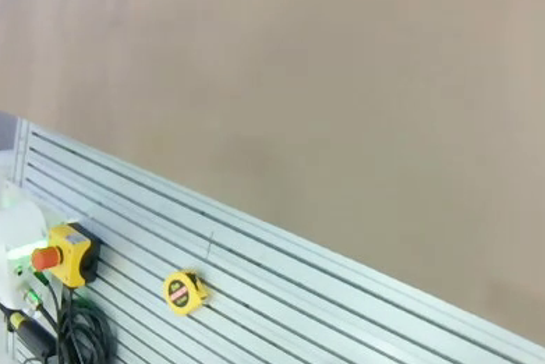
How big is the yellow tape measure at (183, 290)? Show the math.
Real size: about 5.7 cm
Edge pixels: (173, 273), (194, 309)
Size in the image = sqrt((194 - 173)^2 + (309 - 273)^2) = 42 px
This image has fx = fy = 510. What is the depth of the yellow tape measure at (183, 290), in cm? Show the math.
Distance from the camera = focal length * real size / size in the image = 510 * 5.7 / 42 = 69.2 cm
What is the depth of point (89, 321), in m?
0.820
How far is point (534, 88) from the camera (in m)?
0.309
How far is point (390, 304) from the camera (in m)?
0.544
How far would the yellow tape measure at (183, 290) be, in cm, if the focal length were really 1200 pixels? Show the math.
Distance from the camera = focal length * real size / size in the image = 1200 * 5.7 / 42 = 162.9 cm
